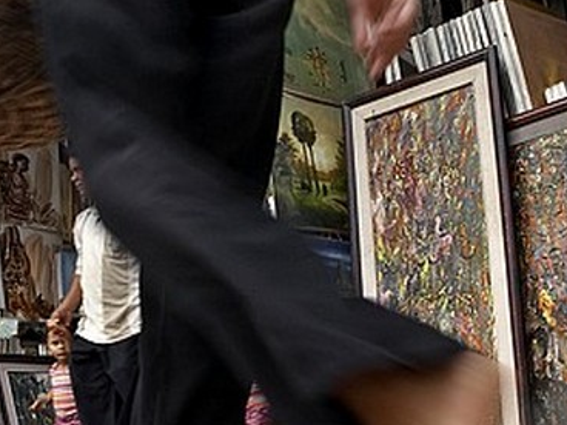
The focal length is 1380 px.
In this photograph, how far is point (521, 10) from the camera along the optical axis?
5240 millimetres

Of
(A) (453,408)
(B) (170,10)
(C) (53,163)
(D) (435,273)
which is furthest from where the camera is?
(C) (53,163)

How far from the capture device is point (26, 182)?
1027 centimetres

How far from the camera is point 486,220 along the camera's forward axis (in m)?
4.78

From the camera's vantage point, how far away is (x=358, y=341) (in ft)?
3.99

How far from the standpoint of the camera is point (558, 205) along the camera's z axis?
15.1ft

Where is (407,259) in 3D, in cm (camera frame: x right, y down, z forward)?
(44, 17, 503)

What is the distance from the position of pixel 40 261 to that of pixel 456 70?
235 inches

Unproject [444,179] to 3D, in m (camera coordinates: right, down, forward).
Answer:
(0.56, -0.12, 4.93)

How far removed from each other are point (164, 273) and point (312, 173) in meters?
4.83

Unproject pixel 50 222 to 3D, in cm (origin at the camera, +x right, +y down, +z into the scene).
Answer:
(-177, 8, 1042)

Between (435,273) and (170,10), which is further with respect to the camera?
(435,273)

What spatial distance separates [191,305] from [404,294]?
3.69m

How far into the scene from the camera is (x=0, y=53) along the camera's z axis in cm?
234

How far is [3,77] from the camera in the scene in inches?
95.5

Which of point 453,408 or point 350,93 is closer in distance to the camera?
point 453,408

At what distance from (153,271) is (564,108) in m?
3.30

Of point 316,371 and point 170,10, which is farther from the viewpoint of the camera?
point 170,10

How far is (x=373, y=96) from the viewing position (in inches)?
207

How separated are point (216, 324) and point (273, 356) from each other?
0.34 ft

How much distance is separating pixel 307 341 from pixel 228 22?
2.29 ft

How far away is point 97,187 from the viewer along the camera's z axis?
1516 millimetres

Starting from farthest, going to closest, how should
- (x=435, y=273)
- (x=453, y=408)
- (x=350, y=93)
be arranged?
(x=350, y=93) → (x=435, y=273) → (x=453, y=408)
